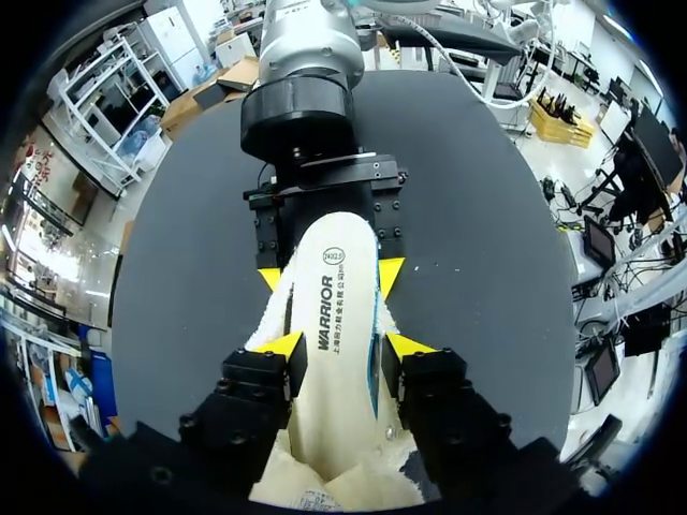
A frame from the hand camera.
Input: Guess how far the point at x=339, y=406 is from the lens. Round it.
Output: 4 inches
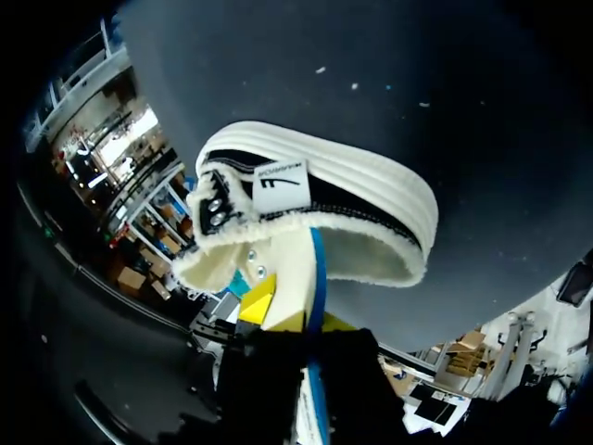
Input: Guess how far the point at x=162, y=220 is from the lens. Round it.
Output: 90 inches
